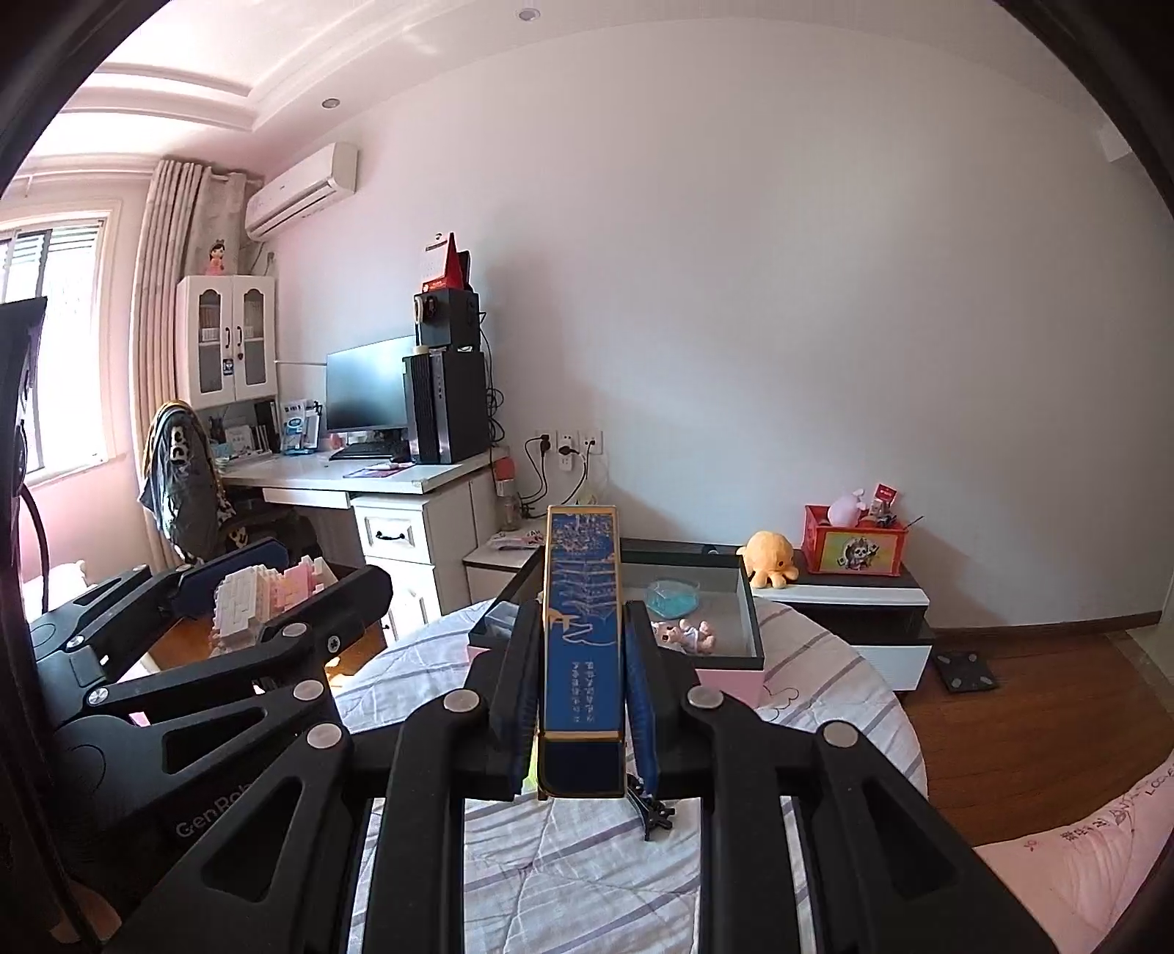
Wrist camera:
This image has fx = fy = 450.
Does the blue box measure wider than 3 cm across? Answer yes or no. Answer: No.
the tray vs the blue box, which is further away Answer: The tray.
